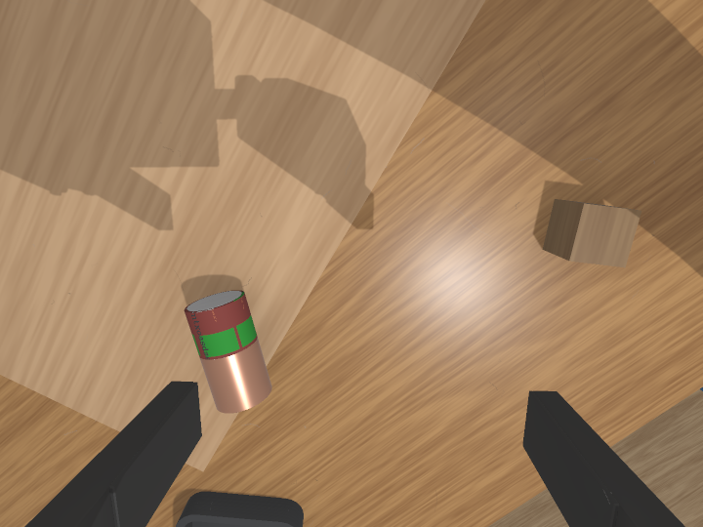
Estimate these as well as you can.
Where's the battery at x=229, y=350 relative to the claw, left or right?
left

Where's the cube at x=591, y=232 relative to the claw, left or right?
right

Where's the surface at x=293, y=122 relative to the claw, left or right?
left

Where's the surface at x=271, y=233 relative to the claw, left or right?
left

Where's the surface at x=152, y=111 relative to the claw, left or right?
left

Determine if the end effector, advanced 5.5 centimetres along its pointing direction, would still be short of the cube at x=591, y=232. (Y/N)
Y.

